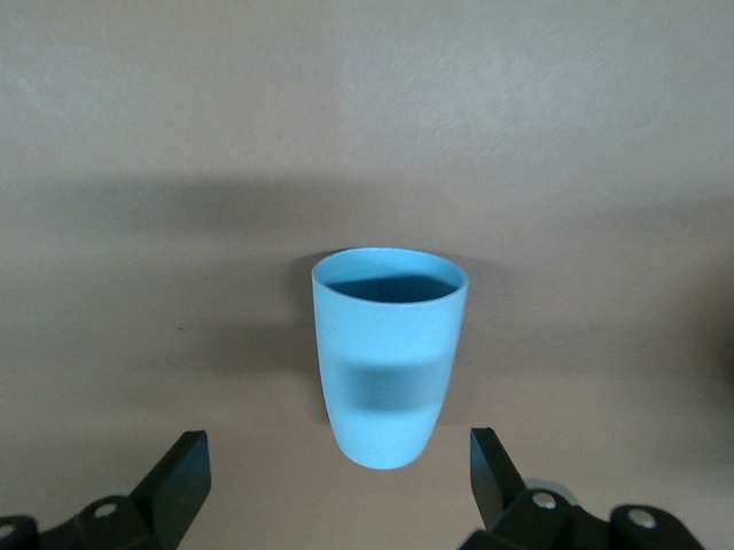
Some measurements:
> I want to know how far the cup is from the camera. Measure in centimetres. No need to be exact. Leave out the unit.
21
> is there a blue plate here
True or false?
false
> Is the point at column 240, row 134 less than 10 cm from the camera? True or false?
false
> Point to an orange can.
can't see any orange can
